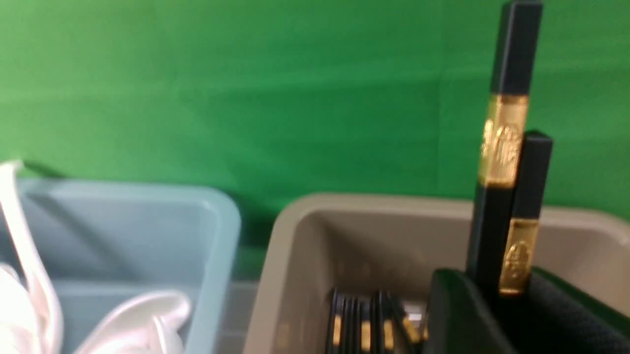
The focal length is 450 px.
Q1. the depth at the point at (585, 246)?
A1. 27.4 cm

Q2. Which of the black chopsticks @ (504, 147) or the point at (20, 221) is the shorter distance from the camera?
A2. The black chopsticks @ (504, 147)

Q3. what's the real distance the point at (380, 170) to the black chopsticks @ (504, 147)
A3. 17.2 cm

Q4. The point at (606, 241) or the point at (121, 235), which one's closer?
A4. The point at (606, 241)

